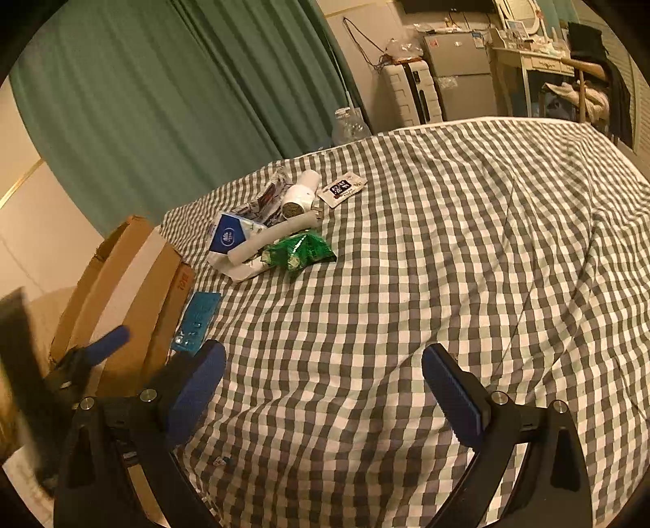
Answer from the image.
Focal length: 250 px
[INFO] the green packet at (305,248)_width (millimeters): 38
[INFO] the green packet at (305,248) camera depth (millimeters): 266
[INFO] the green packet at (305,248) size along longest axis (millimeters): 78
